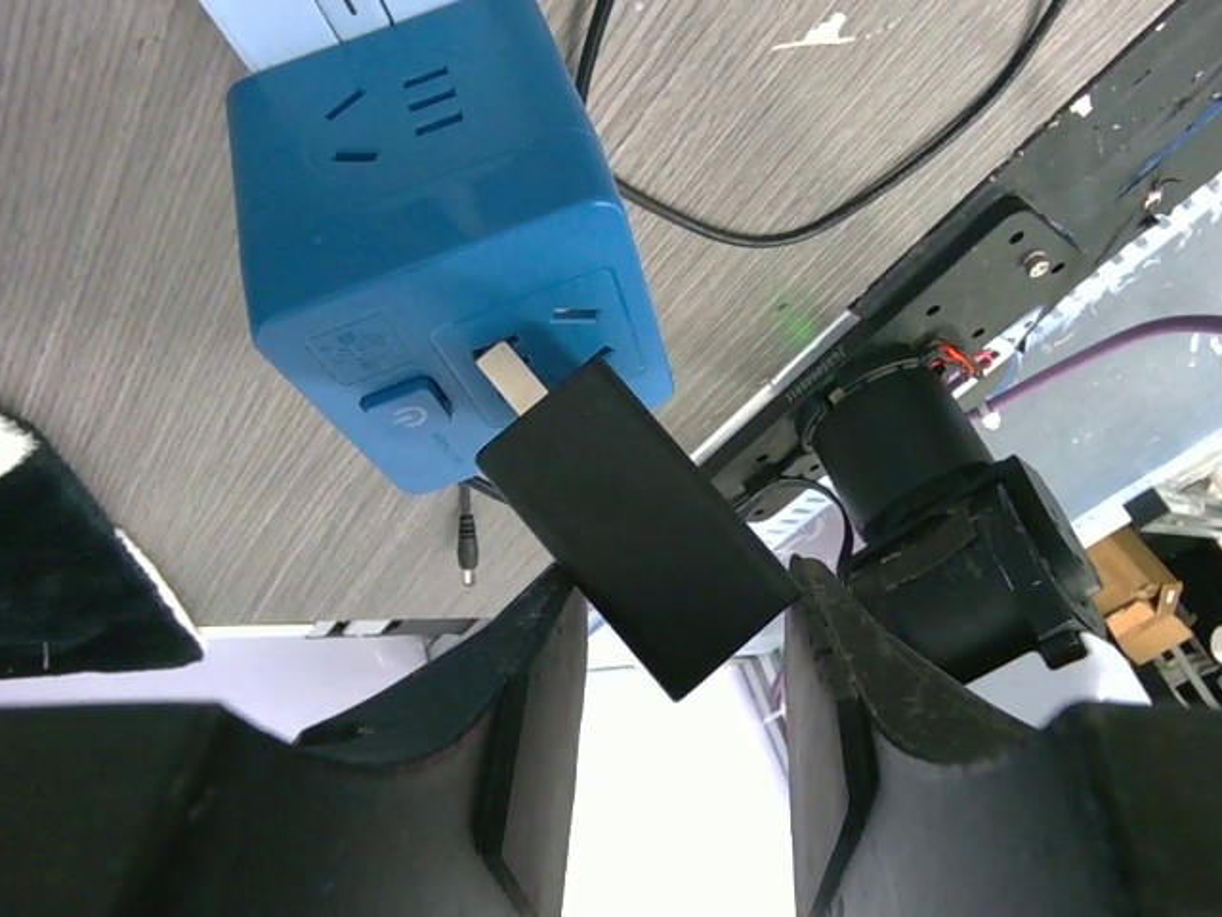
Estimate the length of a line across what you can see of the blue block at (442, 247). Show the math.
Actual size ~ 5.7 cm
Opposite edges: (250, 316), (613, 186)
Size in the image = sqrt((613 - 250)**2 + (316 - 186)**2) = 386 px
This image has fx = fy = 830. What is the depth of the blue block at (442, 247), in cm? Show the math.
Depth = focal length * actual size / size in the image = 830 * 5.7 / 386 = 12.3 cm
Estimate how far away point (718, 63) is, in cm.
20.8
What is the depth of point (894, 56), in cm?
22.6
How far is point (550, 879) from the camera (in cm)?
10.6
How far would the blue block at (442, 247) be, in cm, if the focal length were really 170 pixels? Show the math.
Depth = focal length * actual size / size in the image = 170 * 5.7 / 386 = 2.5 cm
